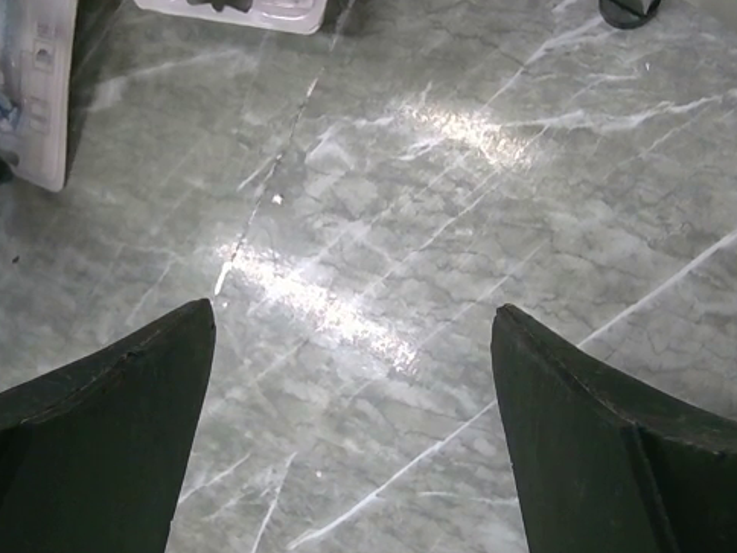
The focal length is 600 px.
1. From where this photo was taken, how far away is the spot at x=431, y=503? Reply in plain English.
Measured from the camera, the spot at x=431, y=503 is 279 mm away.
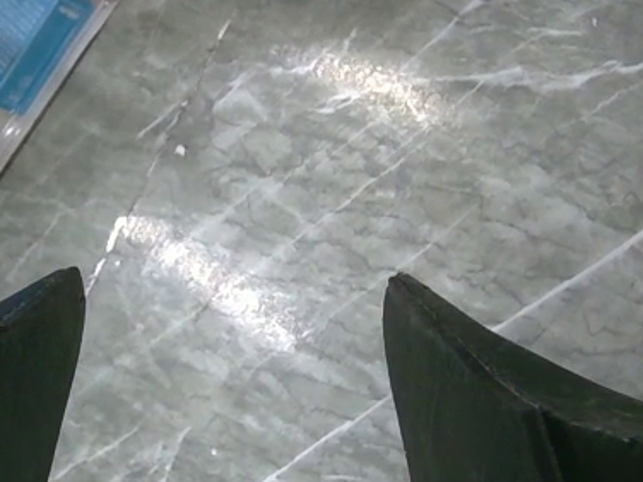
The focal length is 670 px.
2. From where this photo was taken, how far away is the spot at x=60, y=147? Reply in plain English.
Measured from the camera, the spot at x=60, y=147 is 316 mm away.
